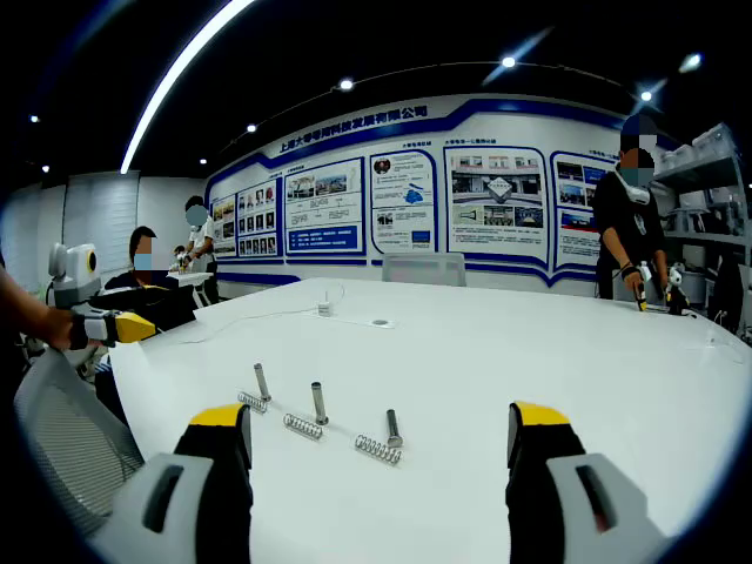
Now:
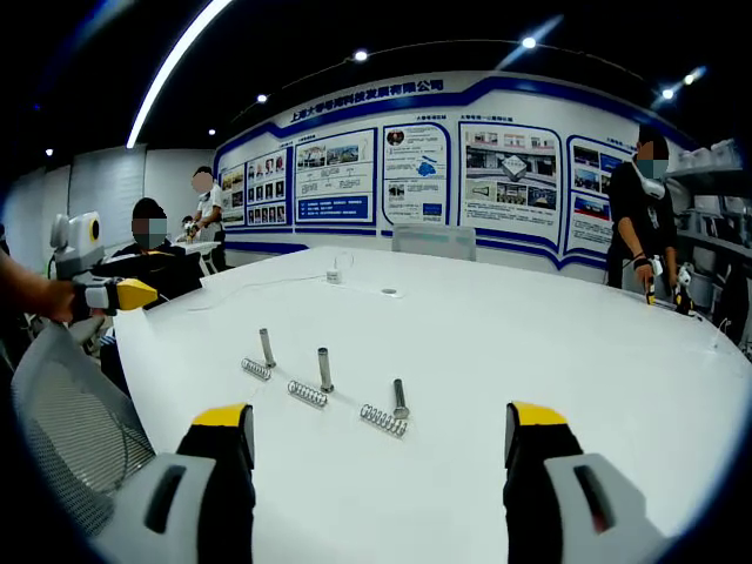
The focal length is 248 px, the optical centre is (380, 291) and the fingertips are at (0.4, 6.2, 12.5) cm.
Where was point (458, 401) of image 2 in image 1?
[451, 427]
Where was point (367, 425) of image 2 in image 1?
[362, 455]
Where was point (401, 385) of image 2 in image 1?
[394, 416]
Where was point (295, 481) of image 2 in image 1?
[294, 508]
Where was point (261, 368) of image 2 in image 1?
[257, 401]
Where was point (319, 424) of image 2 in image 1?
[315, 455]
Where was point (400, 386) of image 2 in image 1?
[393, 417]
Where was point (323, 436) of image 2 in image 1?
[319, 466]
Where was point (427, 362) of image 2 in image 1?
[419, 391]
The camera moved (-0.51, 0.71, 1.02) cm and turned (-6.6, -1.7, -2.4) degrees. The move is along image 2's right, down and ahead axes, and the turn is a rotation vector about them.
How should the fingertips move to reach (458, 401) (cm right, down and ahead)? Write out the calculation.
Same point in image 1: (451, 427)
Lens distortion: too large to triangulate
Estimated depth ~ 26.1 cm
Right of the camera ~ 9.2 cm
Down from the camera ~ 12.9 cm
Offset = (right, down, depth) - fingertips = (9.2, 12.9, 26.1) - (0.4, 6.2, 12.5) = (8.8, 6.7, 13.6) cm
If I closed now, would that point be between the fingertips? no
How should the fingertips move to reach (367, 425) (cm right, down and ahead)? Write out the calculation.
Same point in image 1: (362, 455)
Lens distortion: too large to triangulate
Estimated depth ~ 22.9 cm
Right of the camera ~ -1.3 cm
Down from the camera ~ 13.9 cm
Offset = (right, down, depth) - fingertips = (-1.3, 13.9, 22.9) - (0.4, 6.2, 12.5) = (-1.7, 7.7, 10.4) cm
If I closed now, would that point be between the fingertips? no
